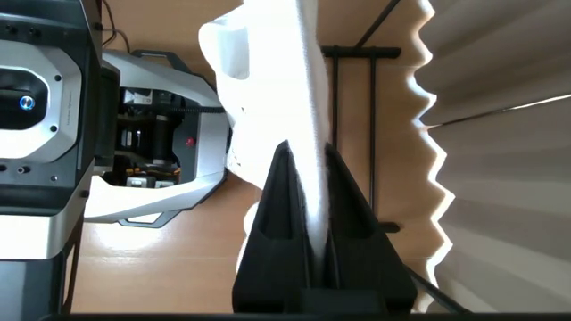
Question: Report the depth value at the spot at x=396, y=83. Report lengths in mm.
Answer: 1208 millimeters.

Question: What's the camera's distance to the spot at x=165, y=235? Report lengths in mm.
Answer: 1285 millimeters.

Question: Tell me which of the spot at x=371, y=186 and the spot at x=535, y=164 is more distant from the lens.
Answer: The spot at x=371, y=186.

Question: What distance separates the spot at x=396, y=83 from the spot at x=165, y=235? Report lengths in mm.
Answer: 1210 millimeters.

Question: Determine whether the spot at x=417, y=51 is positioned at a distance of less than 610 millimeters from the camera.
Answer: No.

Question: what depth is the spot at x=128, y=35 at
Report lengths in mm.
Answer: 1144 millimeters.

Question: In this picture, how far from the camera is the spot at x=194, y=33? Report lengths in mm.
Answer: 1158 millimeters.

